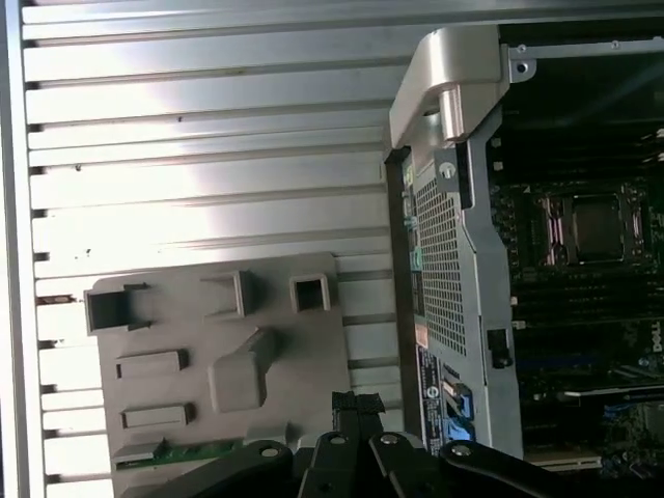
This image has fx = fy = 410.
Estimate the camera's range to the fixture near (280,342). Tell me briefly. 36.5 cm.
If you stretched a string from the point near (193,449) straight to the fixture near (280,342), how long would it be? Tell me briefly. My estimate is 11.8 cm.
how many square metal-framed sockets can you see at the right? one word One
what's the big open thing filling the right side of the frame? open computer case
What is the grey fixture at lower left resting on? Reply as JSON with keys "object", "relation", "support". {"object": "grey fixture", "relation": "on", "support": "ridged metal surface"}
